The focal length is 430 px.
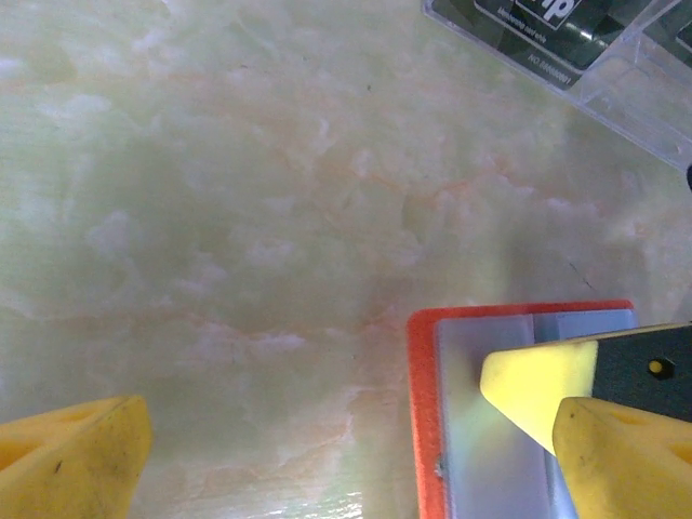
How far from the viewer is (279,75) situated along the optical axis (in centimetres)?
16.0

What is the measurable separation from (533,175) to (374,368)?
4.85 inches

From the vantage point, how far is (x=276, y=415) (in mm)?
142

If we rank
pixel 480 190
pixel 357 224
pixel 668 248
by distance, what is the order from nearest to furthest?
pixel 357 224 < pixel 480 190 < pixel 668 248

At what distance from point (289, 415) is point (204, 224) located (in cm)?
7.1

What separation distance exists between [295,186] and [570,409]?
0.365 feet

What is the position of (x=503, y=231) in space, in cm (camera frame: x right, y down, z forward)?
(7.1, -1.2, 19.2)

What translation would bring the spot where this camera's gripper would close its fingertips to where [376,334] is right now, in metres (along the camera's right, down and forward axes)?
(0.011, -0.001, 0.066)

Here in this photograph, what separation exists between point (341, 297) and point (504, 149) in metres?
0.110

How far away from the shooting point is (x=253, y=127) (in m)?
0.153

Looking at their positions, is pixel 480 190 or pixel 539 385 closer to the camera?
pixel 539 385

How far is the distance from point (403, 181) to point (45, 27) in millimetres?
132

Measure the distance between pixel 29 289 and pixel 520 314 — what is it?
0.593 feet

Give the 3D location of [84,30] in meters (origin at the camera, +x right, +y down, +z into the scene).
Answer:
(-0.084, -0.074, 0.136)

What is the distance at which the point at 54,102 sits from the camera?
130 millimetres

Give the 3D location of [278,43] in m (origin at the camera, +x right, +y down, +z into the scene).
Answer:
(-0.026, -0.083, 0.162)

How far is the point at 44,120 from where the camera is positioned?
128 millimetres

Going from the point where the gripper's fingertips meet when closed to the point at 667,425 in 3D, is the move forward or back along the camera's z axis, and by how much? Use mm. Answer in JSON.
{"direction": "back", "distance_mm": 21}

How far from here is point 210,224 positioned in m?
0.143

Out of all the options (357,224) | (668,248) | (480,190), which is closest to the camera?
(357,224)

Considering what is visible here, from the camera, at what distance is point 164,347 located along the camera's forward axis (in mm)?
132

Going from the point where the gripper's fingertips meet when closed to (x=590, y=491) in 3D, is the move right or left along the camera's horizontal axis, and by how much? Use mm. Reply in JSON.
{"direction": "right", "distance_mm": 46}

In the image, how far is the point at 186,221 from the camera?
0.459 ft

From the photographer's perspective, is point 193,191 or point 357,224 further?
point 357,224

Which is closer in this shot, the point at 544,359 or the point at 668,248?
the point at 544,359

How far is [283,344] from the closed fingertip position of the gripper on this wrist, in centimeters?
5.6

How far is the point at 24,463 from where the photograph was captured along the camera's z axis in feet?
0.207
